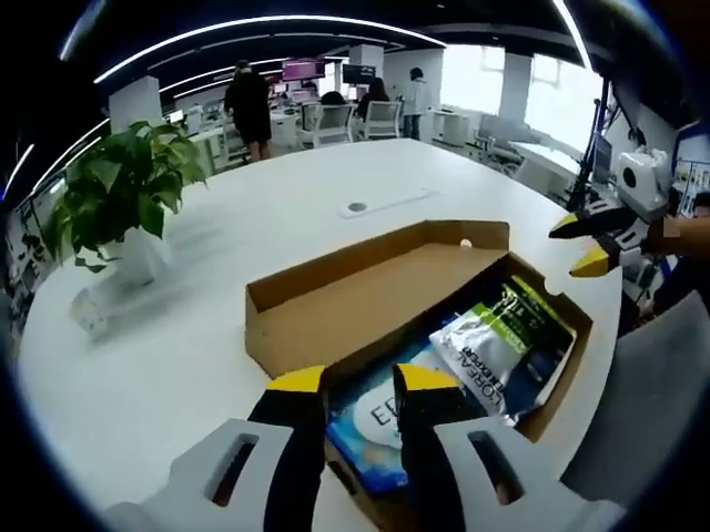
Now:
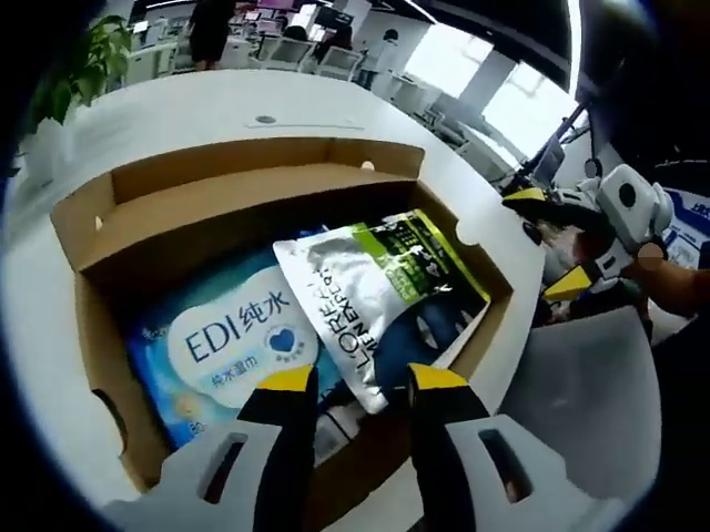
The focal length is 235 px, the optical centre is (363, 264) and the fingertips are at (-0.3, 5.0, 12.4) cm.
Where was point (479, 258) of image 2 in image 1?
[564, 303]
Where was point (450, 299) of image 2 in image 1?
[548, 343]
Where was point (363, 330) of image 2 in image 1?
[495, 380]
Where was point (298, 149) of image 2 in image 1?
[400, 237]
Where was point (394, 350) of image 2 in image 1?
[515, 389]
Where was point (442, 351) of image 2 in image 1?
[546, 382]
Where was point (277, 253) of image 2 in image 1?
[433, 342]
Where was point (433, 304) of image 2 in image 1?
[536, 350]
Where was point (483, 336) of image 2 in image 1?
[573, 364]
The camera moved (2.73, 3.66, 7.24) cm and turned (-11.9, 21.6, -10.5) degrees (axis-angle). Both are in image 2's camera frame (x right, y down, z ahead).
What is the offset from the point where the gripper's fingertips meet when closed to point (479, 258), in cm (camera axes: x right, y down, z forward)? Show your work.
Same point in image 1: (564, 303)
Lens distortion: too large to triangulate
Estimated depth ≈ 20.8 cm
Right of the camera ≈ 11.2 cm
Down from the camera ≈ -0.5 cm
Offset = (right, down, depth) − fingertips = (11.2, -0.5, 20.8) − (-0.3, 5.0, 12.4) = (11.5, -5.5, 8.4) cm
If I closed now, would that point be between the fingertips? no
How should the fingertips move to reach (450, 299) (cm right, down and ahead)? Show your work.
Same point in image 1: (548, 343)
Lens distortion: too large to triangulate
Estimated depth ≈ 18.0 cm
Right of the camera ≈ 7.1 cm
Down from the camera ≈ 2.9 cm
Offset = (right, down, depth) − fingertips = (7.1, 2.9, 18.0) − (-0.3, 5.0, 12.4) = (7.4, -2.1, 5.6) cm
If I closed now, would that point be between the fingertips? no
